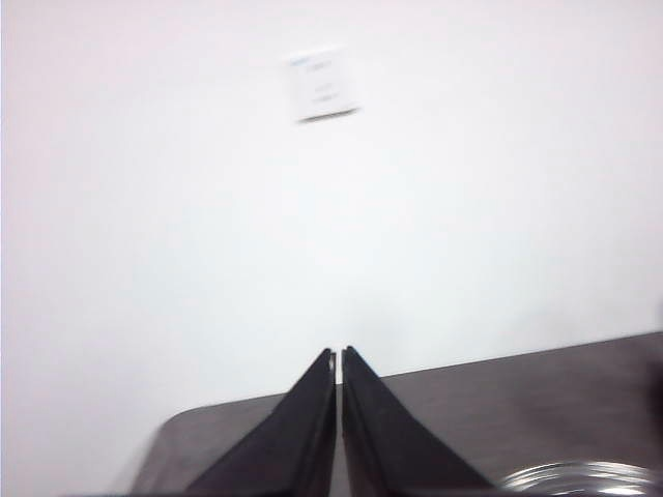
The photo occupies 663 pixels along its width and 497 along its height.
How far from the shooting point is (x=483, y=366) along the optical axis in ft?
2.797

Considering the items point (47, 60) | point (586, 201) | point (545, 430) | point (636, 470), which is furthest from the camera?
point (586, 201)

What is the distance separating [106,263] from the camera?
0.784 metres

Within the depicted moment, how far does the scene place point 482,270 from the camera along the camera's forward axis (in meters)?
0.828

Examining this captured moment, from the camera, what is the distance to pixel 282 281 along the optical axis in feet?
2.653

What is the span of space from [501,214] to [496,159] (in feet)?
0.307

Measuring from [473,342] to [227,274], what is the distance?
0.457 meters

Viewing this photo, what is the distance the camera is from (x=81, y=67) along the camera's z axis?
73.3 cm

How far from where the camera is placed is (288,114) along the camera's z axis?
0.766 meters

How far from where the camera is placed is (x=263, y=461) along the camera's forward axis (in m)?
0.075

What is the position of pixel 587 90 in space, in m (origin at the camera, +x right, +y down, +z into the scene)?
(0.404, -0.262, 0.787)

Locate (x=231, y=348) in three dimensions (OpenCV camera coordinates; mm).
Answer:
(-200, 178, 831)

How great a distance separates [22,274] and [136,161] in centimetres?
26.8

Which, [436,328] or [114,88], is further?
[436,328]

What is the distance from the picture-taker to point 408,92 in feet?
2.527

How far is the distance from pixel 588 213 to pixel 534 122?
7.35 inches

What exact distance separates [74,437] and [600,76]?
109.5cm

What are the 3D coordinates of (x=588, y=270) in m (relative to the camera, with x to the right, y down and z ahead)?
(0.434, 0.041, 0.841)

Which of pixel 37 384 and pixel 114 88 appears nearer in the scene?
pixel 114 88

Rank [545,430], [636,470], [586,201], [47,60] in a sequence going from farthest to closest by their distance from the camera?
1. [586,201]
2. [47,60]
3. [545,430]
4. [636,470]

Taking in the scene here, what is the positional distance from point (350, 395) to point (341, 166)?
0.702 meters

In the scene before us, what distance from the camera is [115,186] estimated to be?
764mm
